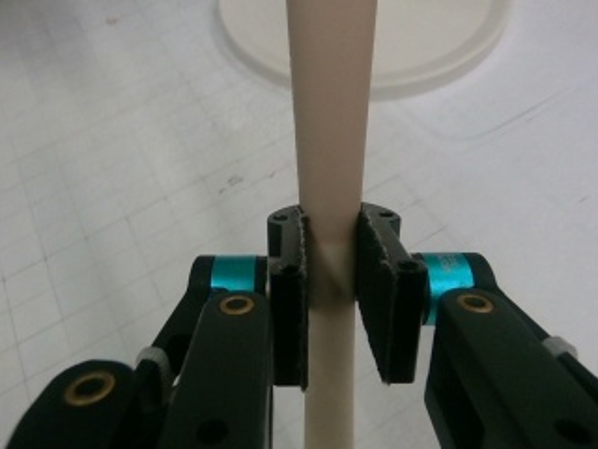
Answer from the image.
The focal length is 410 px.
Input: Estimate the camera's range to point x=582, y=236. Answer in meters. Digits only.
Output: 0.202
Input: What distance separates point x=66, y=113 from the camera in meters? Digits only.
Output: 0.266
Input: Please give distance of point x=406, y=318 from point x=384, y=92. Answer in meters. Digits only.
Output: 0.200
Input: Need the farther of point x=372, y=384 and point x=6, y=298 from the camera.
Output: point x=6, y=298
Input: distance from camera to point x=481, y=158 in meters? Digits only.
Output: 0.228
Input: Depth comparison between point x=384, y=92 and point x=406, y=318: which is farther?
Output: point x=384, y=92
Input: For the log: distance between point x=481, y=158 and point x=582, y=236 in meters? Digits only.
Output: 0.063
